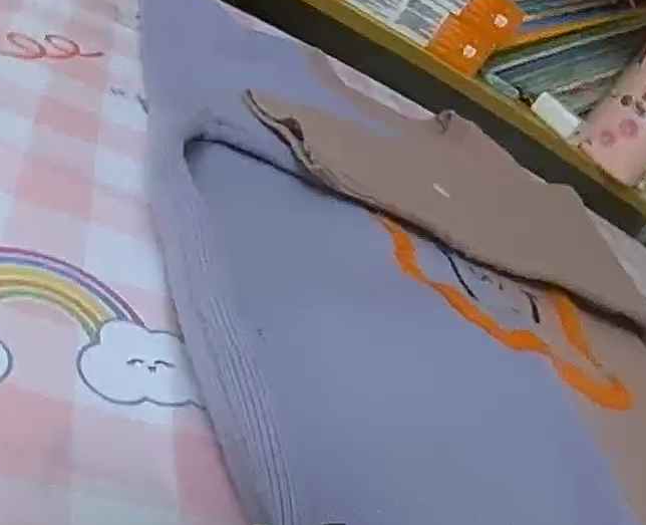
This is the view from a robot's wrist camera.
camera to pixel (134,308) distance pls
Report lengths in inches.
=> 8 in
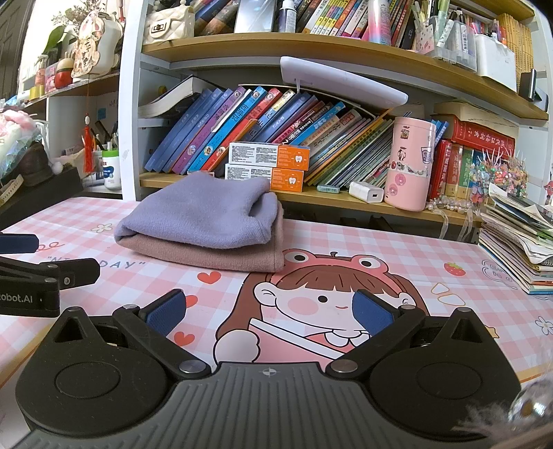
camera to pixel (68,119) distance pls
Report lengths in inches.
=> 24 in
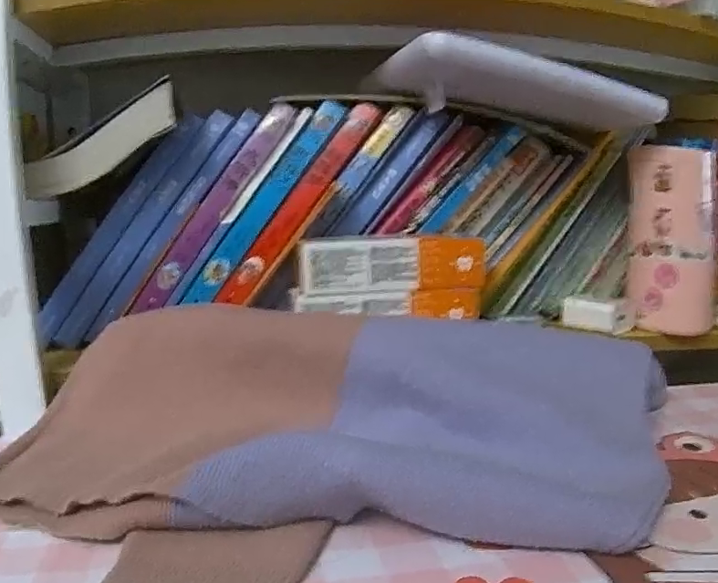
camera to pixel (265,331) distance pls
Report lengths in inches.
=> 17 in
